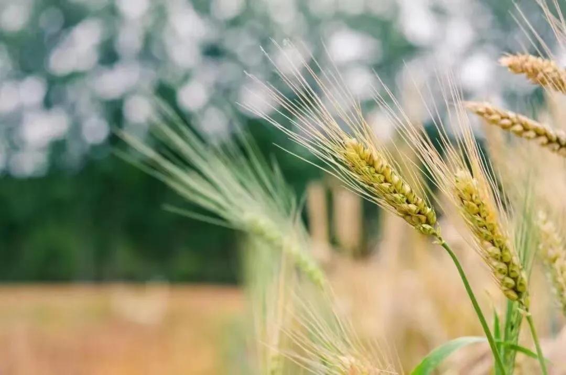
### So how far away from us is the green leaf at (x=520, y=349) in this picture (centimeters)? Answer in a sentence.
The distance from the camera to the green leaf at (x=520, y=349) is 57.0 centimetres.

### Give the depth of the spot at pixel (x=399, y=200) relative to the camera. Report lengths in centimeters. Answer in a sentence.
The z-distance from the camera to the spot at pixel (x=399, y=200) is 51.5 centimetres.

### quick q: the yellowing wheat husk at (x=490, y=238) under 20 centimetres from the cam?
No.

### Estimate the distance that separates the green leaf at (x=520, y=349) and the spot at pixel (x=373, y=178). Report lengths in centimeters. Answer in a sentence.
The actual distance between the green leaf at (x=520, y=349) and the spot at pixel (x=373, y=178) is close to 13.5 centimetres.

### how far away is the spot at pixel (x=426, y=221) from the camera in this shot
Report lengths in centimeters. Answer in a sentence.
The camera is separated from the spot at pixel (x=426, y=221) by 52.1 centimetres.

